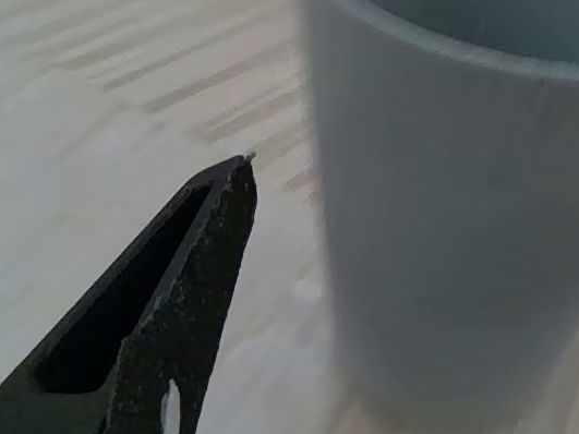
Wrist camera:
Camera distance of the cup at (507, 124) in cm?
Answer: 9.8
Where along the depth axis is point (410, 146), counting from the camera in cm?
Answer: 11.0
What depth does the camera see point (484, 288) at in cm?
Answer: 13.0
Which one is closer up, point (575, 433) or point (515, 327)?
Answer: point (515, 327)
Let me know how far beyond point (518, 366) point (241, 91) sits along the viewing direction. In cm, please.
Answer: 12.9
